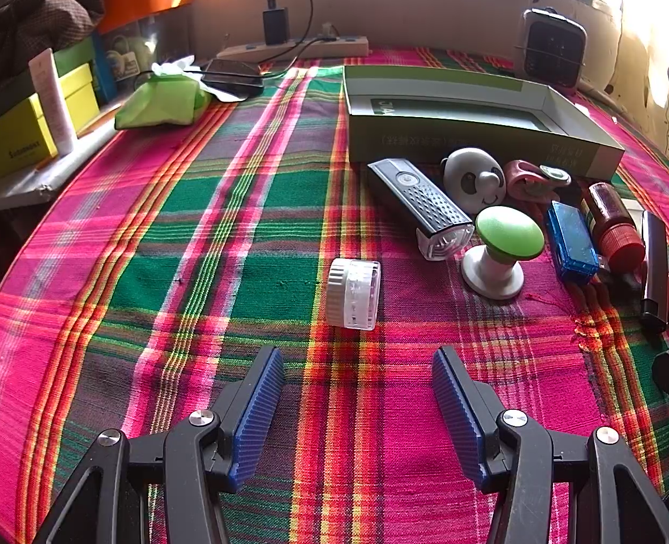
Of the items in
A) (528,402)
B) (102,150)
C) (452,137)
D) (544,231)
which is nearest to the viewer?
(528,402)

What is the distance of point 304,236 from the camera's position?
0.176 meters

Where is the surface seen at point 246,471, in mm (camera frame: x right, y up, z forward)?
(-23, -50, 70)

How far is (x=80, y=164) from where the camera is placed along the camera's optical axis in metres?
0.293

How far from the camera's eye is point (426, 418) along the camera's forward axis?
110 millimetres

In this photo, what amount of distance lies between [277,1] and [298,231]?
23.68 inches

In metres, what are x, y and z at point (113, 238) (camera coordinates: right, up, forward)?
(-0.149, 0.022, 0.185)

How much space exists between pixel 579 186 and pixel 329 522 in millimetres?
276

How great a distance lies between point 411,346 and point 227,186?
0.522 feet

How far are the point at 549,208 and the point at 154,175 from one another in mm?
296

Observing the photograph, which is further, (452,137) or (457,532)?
(452,137)

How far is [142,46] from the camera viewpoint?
1.358 ft

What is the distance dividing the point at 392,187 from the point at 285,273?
2.73 inches

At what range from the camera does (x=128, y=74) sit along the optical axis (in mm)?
449

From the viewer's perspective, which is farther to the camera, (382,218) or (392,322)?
(382,218)

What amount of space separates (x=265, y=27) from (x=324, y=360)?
1.808 ft

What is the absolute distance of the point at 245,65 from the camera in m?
0.402

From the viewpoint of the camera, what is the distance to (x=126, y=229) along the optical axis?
191 millimetres

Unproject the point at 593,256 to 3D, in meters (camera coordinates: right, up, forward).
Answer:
(0.138, 0.008, 0.138)

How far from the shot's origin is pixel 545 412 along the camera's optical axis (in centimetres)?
10.4

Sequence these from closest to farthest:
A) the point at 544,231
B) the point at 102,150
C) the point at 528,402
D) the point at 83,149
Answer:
the point at 528,402
the point at 544,231
the point at 102,150
the point at 83,149

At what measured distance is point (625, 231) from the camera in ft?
0.435

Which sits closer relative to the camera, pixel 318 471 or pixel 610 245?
pixel 318 471
